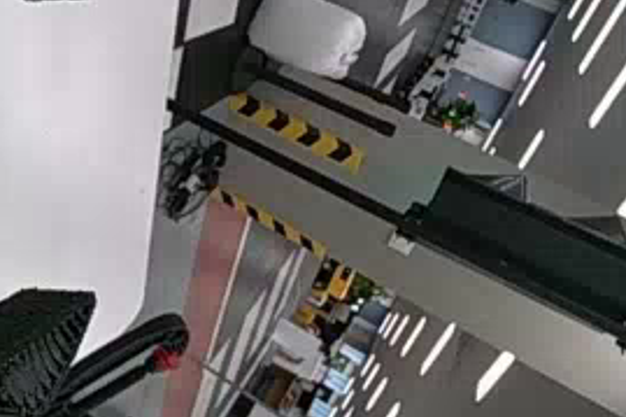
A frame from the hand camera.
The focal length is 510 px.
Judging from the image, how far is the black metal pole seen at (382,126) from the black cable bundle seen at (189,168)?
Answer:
1.023 meters.
